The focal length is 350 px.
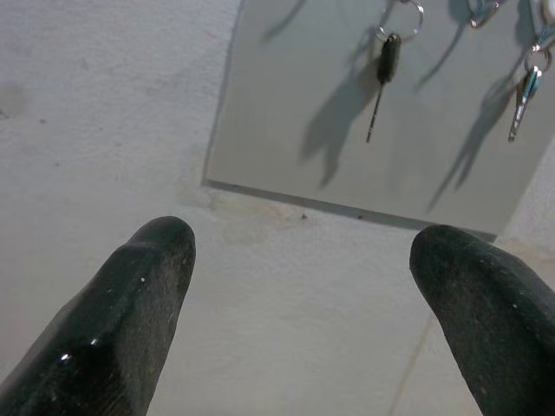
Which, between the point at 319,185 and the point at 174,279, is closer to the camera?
the point at 174,279

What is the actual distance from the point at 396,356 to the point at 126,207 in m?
0.334

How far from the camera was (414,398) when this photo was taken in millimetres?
434

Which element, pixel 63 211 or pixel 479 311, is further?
pixel 63 211

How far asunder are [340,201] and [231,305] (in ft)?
0.475

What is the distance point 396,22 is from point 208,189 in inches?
7.76

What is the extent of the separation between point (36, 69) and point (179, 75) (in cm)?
9.7

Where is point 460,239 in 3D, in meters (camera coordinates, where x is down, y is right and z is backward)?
(0.008, 0.045, -0.087)

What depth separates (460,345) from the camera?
81 mm

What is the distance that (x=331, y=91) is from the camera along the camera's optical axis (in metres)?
0.277

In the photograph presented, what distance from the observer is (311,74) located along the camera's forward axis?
0.271 m

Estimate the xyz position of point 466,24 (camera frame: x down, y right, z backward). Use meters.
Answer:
(-0.143, 0.147, -0.273)

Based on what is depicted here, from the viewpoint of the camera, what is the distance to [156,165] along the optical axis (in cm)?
28.0

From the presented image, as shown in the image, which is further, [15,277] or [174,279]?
[15,277]

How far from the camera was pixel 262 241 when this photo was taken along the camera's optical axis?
12.55 inches

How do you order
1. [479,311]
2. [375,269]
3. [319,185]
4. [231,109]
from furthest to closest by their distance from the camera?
[375,269]
[319,185]
[231,109]
[479,311]

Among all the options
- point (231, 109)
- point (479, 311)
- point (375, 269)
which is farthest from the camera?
point (375, 269)

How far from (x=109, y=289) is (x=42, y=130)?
25.2cm

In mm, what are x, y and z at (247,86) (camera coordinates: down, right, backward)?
(-92, -24, -268)

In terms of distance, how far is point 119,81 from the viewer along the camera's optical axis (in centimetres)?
25.4

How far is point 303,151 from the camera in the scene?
29.3cm

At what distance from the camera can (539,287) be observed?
67mm

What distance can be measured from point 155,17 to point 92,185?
0.445ft
